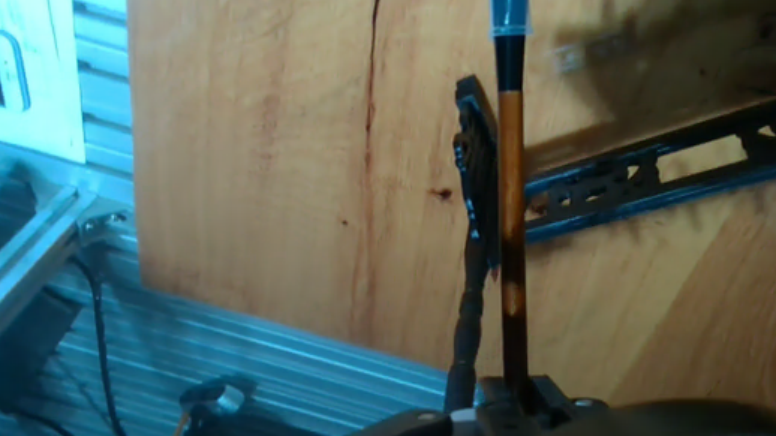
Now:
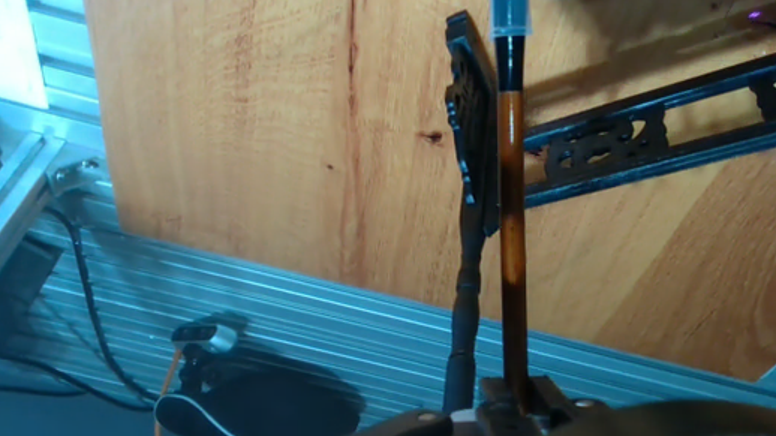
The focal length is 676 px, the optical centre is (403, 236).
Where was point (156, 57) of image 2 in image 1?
[190, 115]
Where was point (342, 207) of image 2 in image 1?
[354, 264]
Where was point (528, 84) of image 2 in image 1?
[530, 142]
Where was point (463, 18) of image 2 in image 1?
[472, 81]
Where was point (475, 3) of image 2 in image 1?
[482, 69]
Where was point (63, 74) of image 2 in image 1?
[103, 131]
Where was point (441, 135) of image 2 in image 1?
[450, 192]
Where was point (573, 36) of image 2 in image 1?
[572, 101]
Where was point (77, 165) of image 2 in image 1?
[106, 218]
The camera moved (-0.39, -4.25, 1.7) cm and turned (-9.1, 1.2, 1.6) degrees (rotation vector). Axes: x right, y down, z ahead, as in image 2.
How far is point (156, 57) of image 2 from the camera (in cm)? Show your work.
In image 1: (190, 115)
Lens distortion: small
Without the rotation = (190, 115) rotated by (9.1, -1.2, -1.6) degrees = (160, 5)
Shift in y = 5 - 57 = -52 px
Pixels from centre = 5 - 236 = -231 px
Depth = (focal length × move down - pixels from centre × move ahead) / shift = (676 × (-4.25) - (-231) × 1.7) / (-52) = (-2873 - (-392.7)) / (-52) = -2480.3 / (-52) = 47.7 cm
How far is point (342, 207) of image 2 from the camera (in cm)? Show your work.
In image 1: (354, 264)
Lens distortion: small
Without the rotation = (354, 264) rotated by (9.1, -1.2, -1.6) degrees = (339, 158)
Shift in y = 158 - 207 = -49 px
Pixels from centre = 158 - 236 = -78 px
Depth = (focal length × move down - pixels from centre × move ahead) / shift = (676 × (-4.25) - (-78) × 1.7) / (-49) = (-2873 - (-132.6)) / (-49) = -2740.4 / (-49) = 55.9 cm
